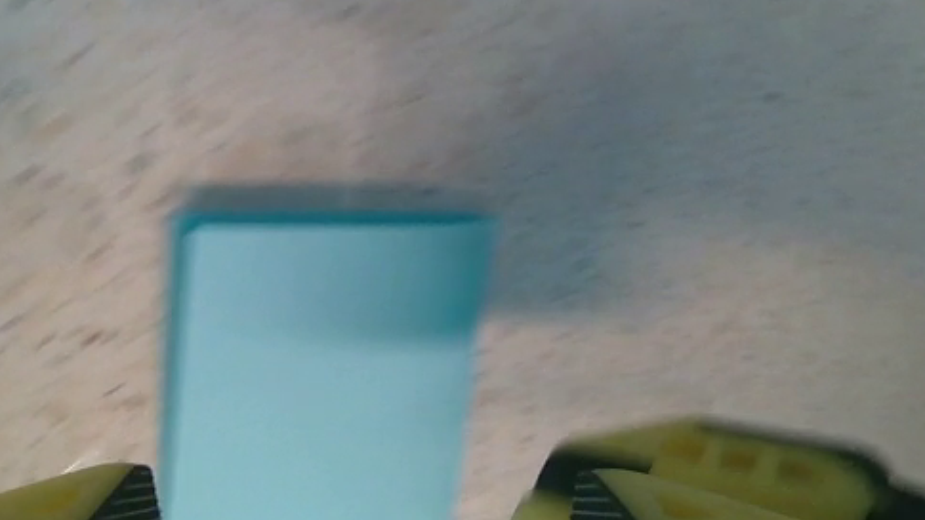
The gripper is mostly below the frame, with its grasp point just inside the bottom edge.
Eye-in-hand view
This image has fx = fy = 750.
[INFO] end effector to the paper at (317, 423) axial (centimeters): 9
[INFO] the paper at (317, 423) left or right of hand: left
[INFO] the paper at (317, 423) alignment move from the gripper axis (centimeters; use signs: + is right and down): (-1, 6)
